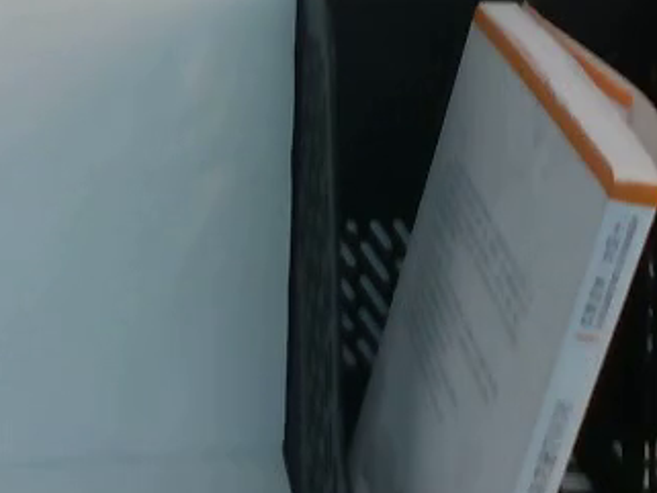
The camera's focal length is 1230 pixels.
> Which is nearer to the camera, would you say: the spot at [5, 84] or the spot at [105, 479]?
The spot at [5, 84].
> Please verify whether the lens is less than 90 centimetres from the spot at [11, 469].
Yes.
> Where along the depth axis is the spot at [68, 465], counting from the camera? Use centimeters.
64.4 centimetres.
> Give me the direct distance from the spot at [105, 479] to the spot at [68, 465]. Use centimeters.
2.2 centimetres.
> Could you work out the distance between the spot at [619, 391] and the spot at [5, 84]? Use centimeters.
32.8 centimetres.
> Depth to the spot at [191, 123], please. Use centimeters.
56.5 centimetres.
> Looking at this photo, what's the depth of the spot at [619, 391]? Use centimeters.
61.7 centimetres.
